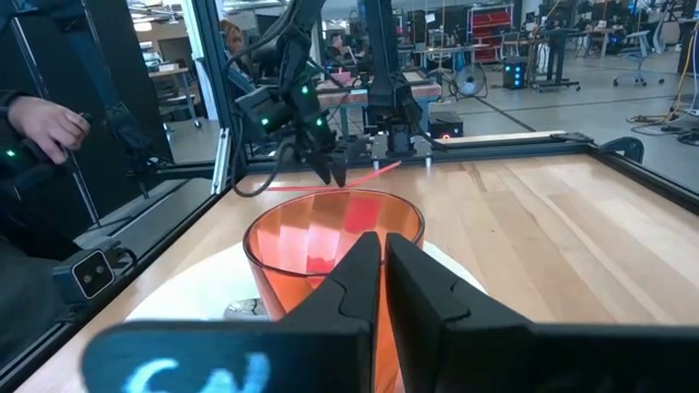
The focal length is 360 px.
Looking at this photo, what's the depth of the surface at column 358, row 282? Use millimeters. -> approx. 72 millimeters
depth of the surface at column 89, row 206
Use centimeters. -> approx. 228 centimeters
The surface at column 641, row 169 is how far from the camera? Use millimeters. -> approx. 563 millimeters
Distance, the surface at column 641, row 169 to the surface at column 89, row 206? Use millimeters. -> approx. 2764 millimeters
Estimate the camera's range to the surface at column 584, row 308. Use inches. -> approx. 13 inches
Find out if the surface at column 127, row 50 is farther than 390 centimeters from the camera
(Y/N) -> N
